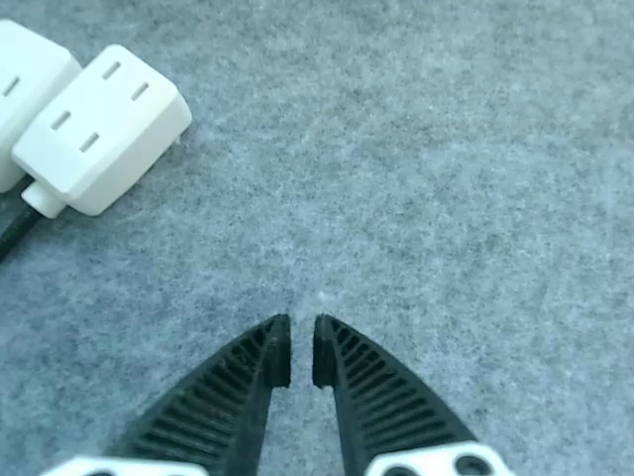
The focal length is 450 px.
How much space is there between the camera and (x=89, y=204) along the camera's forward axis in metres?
0.137

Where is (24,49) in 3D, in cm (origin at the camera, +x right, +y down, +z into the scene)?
(-9.1, -5.7, 13.5)

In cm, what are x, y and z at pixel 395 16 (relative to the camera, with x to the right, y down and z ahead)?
(2.6, -8.4, 16.9)

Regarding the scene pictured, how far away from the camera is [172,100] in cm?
13.8

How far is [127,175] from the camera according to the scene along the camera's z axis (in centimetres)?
14.1

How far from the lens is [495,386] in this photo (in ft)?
0.447

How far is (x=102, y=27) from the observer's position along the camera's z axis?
16.3cm

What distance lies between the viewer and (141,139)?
0.137 m

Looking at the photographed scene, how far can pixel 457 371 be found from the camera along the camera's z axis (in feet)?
0.449

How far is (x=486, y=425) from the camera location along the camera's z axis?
13.3 centimetres

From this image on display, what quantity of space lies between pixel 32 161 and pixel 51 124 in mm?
12

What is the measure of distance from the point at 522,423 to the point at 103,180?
145 millimetres

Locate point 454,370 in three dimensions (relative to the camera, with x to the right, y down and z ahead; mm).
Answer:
(39, 40, 137)

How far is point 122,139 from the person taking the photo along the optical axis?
13.3 centimetres
